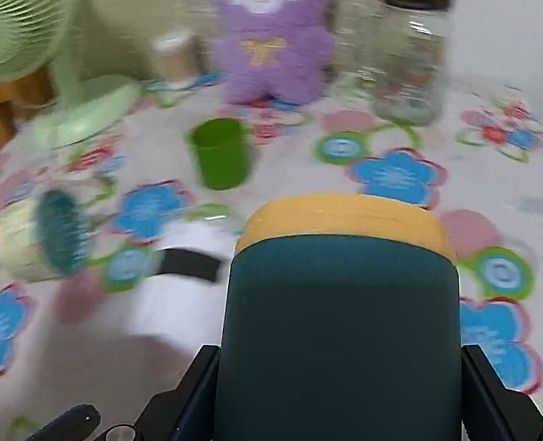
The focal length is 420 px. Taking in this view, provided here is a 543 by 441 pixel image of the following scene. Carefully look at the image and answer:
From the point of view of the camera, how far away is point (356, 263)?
3.66 inches

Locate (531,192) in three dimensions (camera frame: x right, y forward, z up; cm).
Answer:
(23.0, 31.8, 2.8)

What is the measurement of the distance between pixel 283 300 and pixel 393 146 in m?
0.33

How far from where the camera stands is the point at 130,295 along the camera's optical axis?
11.46 inches

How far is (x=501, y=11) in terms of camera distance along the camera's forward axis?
0.42 meters

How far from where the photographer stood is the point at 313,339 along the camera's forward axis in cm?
8.7

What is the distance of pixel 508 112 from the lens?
1.388ft

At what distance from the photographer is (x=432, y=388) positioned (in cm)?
8.3

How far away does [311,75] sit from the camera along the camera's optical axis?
44.5cm

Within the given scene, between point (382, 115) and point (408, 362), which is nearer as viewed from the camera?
point (408, 362)

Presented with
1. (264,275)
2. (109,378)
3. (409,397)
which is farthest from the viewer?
(109,378)

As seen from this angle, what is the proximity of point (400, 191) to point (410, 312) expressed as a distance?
264mm

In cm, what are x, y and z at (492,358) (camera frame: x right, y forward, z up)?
(13.2, 21.5, -8.4)

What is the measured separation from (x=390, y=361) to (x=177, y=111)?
46.7 cm

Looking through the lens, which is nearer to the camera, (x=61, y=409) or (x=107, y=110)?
(x=61, y=409)

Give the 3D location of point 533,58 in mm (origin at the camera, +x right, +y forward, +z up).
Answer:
(343, 449, 230)

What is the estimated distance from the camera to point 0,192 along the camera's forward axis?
0.43 meters

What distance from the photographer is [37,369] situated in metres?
0.25

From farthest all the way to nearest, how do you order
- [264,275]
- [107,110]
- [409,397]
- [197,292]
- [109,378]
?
[107,110] > [109,378] > [197,292] > [264,275] > [409,397]

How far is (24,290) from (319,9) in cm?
40.8

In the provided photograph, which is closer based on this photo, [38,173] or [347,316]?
[347,316]

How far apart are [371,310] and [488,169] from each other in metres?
0.32

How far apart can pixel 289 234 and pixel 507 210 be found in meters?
0.28
